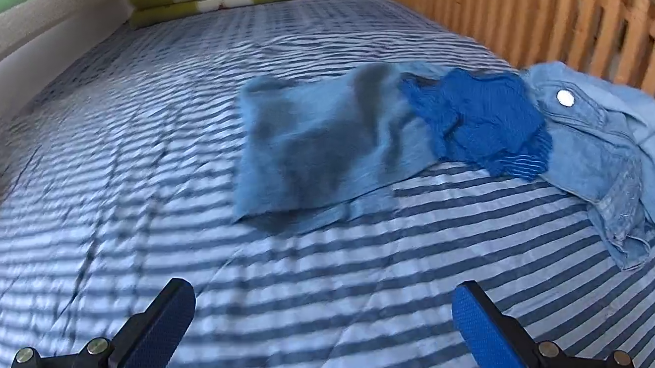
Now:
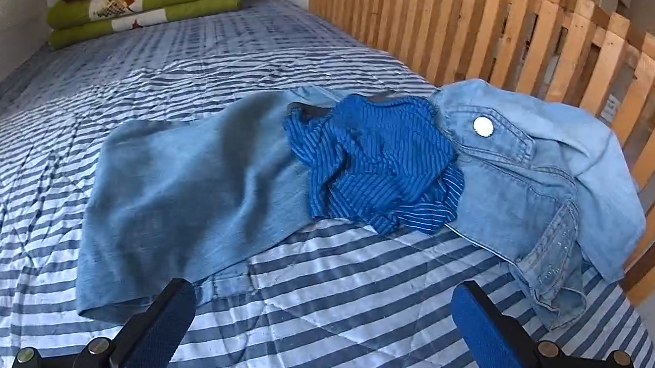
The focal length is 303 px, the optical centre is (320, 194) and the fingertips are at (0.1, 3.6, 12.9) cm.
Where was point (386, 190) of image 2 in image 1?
[494, 143]
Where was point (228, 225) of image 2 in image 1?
[370, 158]
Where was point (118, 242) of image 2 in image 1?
[283, 159]
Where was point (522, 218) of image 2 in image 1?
[599, 170]
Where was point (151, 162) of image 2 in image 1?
[295, 106]
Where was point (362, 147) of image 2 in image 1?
[471, 110]
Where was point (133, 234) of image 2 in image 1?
[296, 153]
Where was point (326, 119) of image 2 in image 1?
[437, 86]
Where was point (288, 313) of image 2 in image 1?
[427, 228]
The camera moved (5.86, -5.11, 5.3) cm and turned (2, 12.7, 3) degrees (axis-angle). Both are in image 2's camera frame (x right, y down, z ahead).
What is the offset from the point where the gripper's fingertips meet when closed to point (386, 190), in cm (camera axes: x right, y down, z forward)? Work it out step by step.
Same point in image 1: (494, 143)
Lens distortion: too large to triangulate
Depth ~ 27.3 cm
Right of the camera = (x - centre x) * depth / focal length = (386 - 320) * 27.3 / 303 = 5.9 cm
Down from the camera = (y - centre y) * depth / focal length = (190 - 194) * 27.3 / 303 = -0.4 cm
Offset = (right, down, depth) - fingertips = (5.9, -0.4, 27.3) - (0.1, 3.6, 12.9) = (5.8, -4.0, 14.4) cm
Between the fingers? no
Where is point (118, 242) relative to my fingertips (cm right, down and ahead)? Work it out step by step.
Same point in image 1: (283, 159)
Lens distortion: too large to triangulate
Depth ~ 17.9 cm
Right of the camera ~ -14.4 cm
Down from the camera ~ 3.5 cm
Offset = (right, down, depth) - fingertips = (-14.4, 3.5, 17.9) - (0.1, 3.6, 12.9) = (-14.5, -0.1, 5.0) cm
Between the fingers? no
